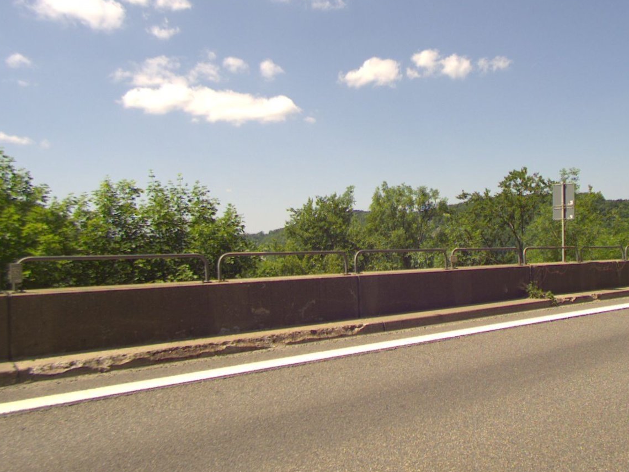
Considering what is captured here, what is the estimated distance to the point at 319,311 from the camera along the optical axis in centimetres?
882

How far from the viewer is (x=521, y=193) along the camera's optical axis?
30537 mm

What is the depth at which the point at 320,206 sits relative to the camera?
75.9ft

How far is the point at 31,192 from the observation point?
13498 mm

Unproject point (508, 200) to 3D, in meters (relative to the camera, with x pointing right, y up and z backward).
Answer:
(10.00, 1.78, -27.23)

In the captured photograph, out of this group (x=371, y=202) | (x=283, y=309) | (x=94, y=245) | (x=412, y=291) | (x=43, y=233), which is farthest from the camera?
(x=371, y=202)

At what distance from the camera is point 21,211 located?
1343 cm

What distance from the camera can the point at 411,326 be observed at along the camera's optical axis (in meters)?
8.95

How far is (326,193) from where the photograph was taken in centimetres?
2417

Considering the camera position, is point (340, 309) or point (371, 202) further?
point (371, 202)

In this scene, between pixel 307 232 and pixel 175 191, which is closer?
pixel 175 191

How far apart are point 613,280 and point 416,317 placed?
8.05 meters

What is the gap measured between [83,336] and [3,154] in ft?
22.9

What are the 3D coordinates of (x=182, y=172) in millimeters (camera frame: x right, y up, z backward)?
(-3428, 1607, -14895)

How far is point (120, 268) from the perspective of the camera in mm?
13373

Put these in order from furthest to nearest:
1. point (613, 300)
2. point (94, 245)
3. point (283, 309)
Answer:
point (94, 245) > point (613, 300) > point (283, 309)

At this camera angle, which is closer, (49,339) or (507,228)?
(49,339)

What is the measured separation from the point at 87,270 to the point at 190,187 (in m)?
3.21

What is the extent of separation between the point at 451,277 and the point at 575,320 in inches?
94.2

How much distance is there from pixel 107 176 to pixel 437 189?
20.1 m

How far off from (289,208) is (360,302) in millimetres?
15493

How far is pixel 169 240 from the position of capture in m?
13.9

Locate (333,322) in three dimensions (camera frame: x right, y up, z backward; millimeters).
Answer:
(315, -1299, -8601)
